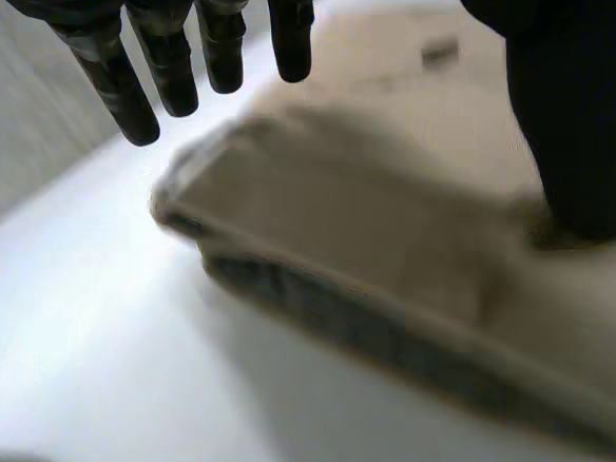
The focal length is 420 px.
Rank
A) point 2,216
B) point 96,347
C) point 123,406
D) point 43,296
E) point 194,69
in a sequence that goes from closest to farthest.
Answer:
point 123,406
point 96,347
point 43,296
point 2,216
point 194,69

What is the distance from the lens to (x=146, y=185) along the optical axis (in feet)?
1.15

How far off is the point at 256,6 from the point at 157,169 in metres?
0.45

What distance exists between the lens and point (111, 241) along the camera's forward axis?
30.0 cm

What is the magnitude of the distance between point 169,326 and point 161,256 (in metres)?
0.06

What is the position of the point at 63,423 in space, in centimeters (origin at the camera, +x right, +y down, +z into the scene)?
(-11.0, 8.7, 18.3)

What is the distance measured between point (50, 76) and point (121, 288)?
43.1cm

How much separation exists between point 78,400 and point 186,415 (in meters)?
0.06

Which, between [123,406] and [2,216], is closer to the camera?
[123,406]

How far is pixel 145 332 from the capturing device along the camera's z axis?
20.9 cm

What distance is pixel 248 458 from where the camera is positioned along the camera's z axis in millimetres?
152

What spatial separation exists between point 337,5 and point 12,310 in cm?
49.6

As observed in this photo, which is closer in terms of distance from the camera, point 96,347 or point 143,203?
point 96,347

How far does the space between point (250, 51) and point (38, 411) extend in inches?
19.66

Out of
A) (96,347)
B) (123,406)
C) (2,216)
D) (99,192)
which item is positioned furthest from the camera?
(2,216)

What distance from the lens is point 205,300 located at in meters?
0.21

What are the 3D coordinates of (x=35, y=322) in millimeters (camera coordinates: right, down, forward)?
(-174, 58, 259)

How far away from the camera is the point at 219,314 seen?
8.08 inches

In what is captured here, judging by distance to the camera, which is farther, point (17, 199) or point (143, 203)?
point (17, 199)

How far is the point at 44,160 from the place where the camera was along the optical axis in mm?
552

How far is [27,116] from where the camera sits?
0.53 meters

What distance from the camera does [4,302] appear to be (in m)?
0.30

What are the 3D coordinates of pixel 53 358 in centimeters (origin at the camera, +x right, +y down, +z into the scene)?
(-14.0, 7.0, 22.3)
